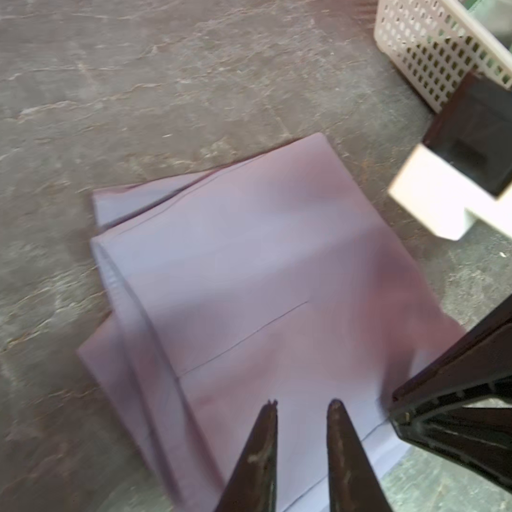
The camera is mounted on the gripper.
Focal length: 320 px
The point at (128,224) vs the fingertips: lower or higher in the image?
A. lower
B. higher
B
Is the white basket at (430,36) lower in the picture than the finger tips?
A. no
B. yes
A
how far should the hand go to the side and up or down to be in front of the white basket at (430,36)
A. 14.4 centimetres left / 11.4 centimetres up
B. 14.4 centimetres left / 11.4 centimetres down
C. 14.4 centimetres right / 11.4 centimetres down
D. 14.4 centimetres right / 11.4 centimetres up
D
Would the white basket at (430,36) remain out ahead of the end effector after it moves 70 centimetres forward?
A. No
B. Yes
A
